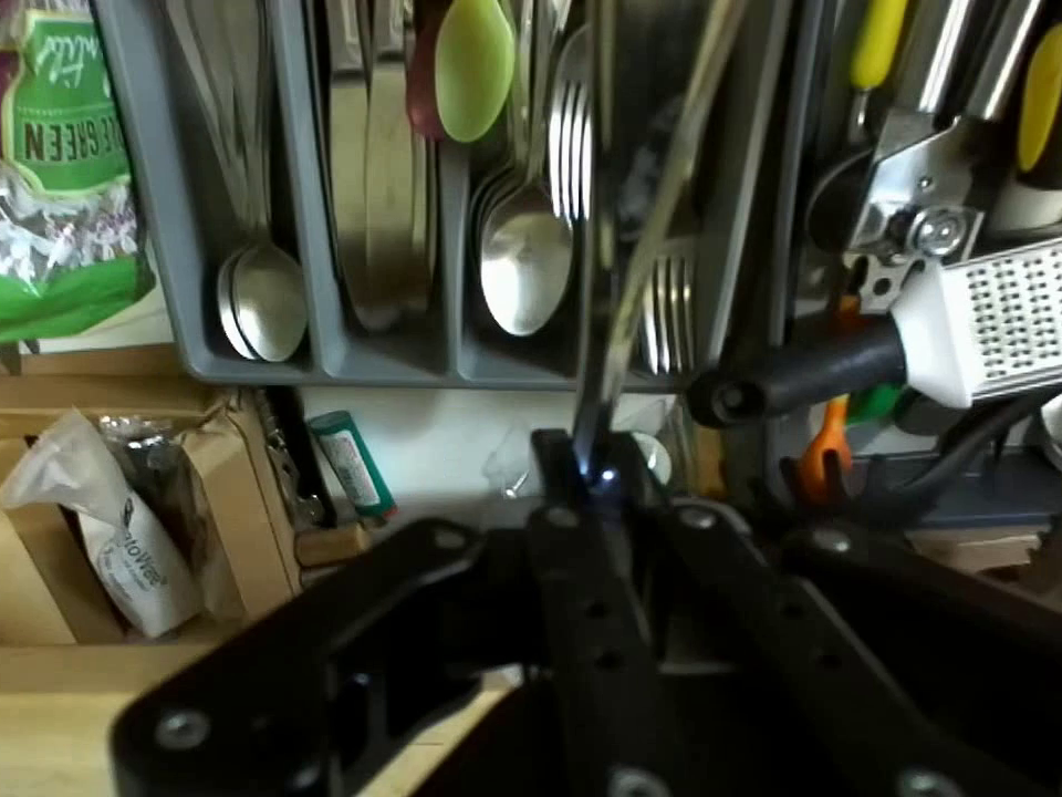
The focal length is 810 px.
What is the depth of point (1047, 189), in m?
0.304
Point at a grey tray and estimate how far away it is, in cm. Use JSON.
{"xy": [448, 352], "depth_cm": 38.5}
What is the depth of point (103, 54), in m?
0.322
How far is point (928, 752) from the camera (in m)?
0.073
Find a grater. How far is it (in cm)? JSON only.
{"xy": [1008, 322], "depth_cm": 33.1}
